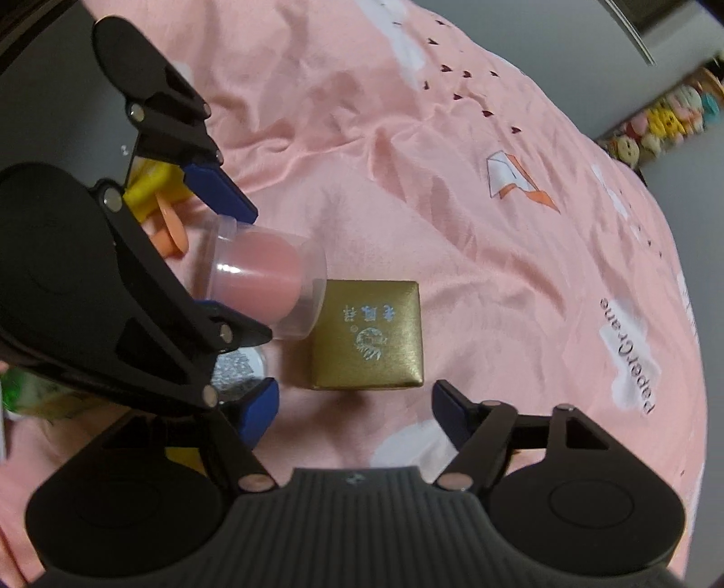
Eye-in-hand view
distance from camera to the spot at column 309, row 73?

It's 7 in away.

What is the Euclidean distance between the spot at column 456, row 399 and the spot at column 309, row 73?

The distance is about 8 in.

Which lies at the greater depth: the spot at column 456, row 399 or the spot at column 258, row 558?

It's the spot at column 456, row 399.

Find the distance between the spot at column 485, row 372 and the camera.

8 in from the camera.

What's the depth to the spot at column 152, row 223?

The spot at column 152, row 223 sits about 7 in away.

Estimate the camera's range to the spot at column 381, row 337.

About 7 in from the camera.

The spot at column 155, row 88 is less than 1.9 in from camera, true? True or false?

false

